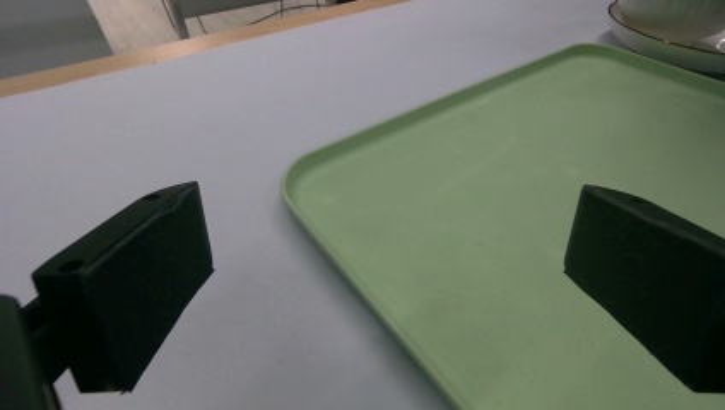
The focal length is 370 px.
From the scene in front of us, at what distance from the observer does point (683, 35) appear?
0.358 meters

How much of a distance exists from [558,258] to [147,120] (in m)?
0.308

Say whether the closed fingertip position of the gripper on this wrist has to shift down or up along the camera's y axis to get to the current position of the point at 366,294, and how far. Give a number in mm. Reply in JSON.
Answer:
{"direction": "down", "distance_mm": 40}

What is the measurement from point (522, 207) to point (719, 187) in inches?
5.43

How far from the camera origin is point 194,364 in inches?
6.24

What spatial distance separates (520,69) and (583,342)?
0.863 feet

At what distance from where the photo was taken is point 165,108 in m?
0.309

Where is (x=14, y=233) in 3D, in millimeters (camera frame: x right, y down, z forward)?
(-197, 16, 208)

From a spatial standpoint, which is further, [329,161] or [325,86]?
[325,86]

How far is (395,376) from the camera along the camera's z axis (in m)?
0.156

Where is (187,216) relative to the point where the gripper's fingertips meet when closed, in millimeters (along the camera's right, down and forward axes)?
(-49, 0, -29)

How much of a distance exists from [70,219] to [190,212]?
0.618 feet

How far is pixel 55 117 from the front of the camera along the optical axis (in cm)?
29.5

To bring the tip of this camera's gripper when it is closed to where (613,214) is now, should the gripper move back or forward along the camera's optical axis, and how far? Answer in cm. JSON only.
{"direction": "back", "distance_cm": 3.0}

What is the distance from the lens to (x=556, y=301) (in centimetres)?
18.1

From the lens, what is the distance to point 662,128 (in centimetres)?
29.0

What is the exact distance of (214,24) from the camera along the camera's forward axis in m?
2.111

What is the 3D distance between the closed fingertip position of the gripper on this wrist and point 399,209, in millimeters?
114

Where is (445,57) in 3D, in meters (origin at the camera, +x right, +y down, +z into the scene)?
(0.087, -0.155, 0.388)

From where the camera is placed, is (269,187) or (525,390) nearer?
(525,390)

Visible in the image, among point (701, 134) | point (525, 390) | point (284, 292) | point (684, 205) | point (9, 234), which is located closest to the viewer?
point (525, 390)

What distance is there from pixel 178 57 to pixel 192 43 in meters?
0.082

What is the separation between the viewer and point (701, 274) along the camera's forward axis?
0.064 metres

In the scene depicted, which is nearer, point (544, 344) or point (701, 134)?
point (544, 344)

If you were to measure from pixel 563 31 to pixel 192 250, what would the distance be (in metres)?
0.506

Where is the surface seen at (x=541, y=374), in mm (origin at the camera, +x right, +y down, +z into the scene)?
(76, 72, 156)

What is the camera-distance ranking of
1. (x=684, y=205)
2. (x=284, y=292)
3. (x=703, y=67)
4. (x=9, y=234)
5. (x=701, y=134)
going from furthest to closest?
(x=703, y=67)
(x=701, y=134)
(x=684, y=205)
(x=9, y=234)
(x=284, y=292)
